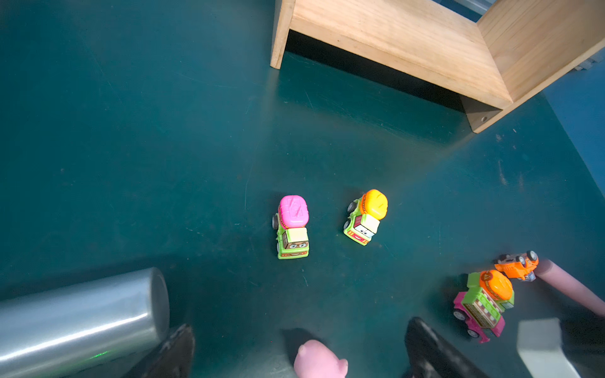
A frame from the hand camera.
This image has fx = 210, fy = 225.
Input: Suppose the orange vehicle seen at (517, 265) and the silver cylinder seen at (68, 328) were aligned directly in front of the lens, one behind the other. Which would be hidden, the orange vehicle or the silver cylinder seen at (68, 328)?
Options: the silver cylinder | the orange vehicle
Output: the orange vehicle
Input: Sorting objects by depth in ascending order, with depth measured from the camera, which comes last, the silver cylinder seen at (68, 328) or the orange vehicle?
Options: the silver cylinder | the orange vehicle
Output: the orange vehicle
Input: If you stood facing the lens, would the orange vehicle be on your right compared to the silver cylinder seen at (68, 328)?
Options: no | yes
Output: no
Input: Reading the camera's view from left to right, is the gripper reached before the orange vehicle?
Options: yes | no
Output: yes
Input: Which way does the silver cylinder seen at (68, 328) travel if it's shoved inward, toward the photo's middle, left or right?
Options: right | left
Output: right
